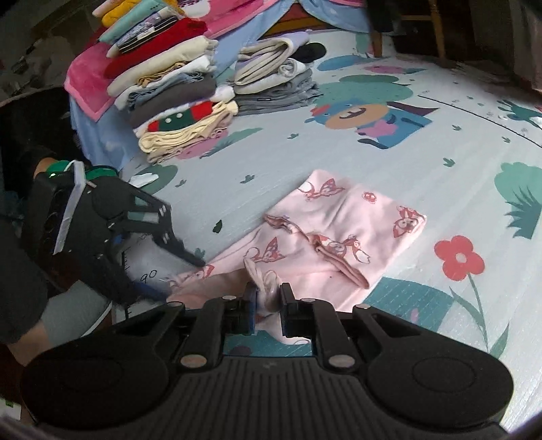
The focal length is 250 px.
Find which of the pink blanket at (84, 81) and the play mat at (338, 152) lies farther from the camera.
the pink blanket

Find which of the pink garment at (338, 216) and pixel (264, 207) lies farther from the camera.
pixel (264, 207)

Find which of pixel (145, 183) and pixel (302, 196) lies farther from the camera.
pixel (145, 183)

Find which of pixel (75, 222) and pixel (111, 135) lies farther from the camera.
pixel (111, 135)

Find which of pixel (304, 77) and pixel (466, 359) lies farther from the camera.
pixel (304, 77)

